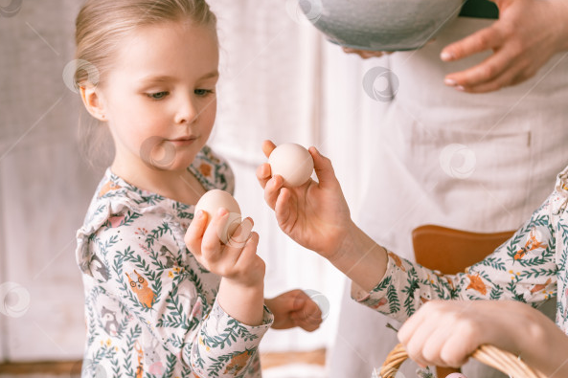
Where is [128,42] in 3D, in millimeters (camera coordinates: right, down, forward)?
(-202, -190, 954)

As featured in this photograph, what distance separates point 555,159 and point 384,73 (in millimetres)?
399

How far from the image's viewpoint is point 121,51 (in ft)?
3.15

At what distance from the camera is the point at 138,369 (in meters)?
0.98

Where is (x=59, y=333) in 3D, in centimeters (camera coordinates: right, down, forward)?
(-71, 46, 234)

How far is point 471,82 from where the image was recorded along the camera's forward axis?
1145 millimetres

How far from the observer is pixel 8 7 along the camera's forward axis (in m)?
2.02

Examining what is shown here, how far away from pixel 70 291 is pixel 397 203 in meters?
1.29

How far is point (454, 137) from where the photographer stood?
134cm

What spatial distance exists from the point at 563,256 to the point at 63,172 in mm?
1575

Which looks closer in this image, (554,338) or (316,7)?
(554,338)

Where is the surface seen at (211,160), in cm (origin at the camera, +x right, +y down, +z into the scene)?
(-12, -5, 119)

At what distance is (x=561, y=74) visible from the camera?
4.07 ft

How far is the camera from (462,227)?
53.5 inches

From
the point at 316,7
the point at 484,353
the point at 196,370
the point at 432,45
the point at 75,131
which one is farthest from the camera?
the point at 75,131

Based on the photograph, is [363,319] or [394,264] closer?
[394,264]

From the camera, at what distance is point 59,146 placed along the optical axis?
2149 mm

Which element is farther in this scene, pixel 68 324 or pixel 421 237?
pixel 68 324

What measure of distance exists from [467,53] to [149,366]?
648mm

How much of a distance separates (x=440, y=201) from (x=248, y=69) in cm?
94

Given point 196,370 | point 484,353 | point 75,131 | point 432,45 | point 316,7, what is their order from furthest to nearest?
1. point 75,131
2. point 432,45
3. point 316,7
4. point 196,370
5. point 484,353

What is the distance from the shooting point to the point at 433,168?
53.7 inches

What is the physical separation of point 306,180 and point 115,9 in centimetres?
35
